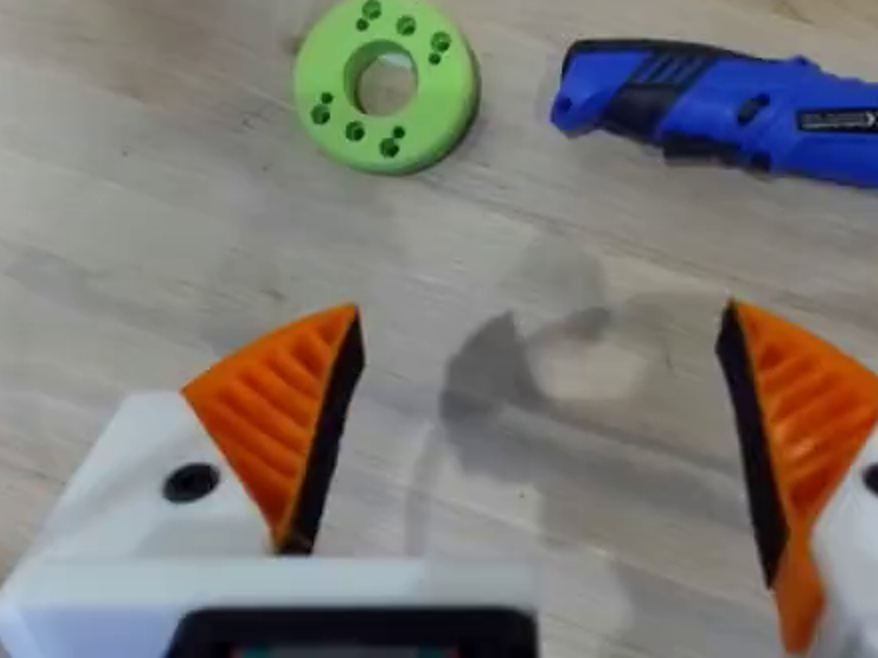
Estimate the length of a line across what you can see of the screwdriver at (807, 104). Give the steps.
Actual span ≈ 4.8 cm
Edge pixels: (797, 172), (814, 65)
Span in pixels = √((814 - 797)² + (172 - 65)²) = 108 px
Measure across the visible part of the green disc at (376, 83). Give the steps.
Actual span ≈ 9.0 cm
Edge pixels: (295, 83), (477, 83)
Span in pixels = 477 - 295 = 182 px
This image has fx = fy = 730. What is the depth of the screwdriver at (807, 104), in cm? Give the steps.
Distance = focal length · actual span / span in pixels = 730 · 4.8 / 108 = 32.4 cm
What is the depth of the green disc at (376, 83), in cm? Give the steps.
Distance = focal length · actual span / span in pixels = 730 · 9.0 / 182 = 36.1 cm
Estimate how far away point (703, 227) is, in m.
0.364
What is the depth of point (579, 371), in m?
0.366
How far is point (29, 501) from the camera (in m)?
0.386
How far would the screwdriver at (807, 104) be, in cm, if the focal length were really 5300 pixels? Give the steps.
Distance = focal length · actual span / span in pixels = 5300 · 4.8 / 108 = 235.6 cm
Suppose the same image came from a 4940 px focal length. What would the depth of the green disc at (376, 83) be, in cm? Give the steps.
Distance = focal length · actual span / span in pixels = 4940 · 9.0 / 182 = 244.3 cm
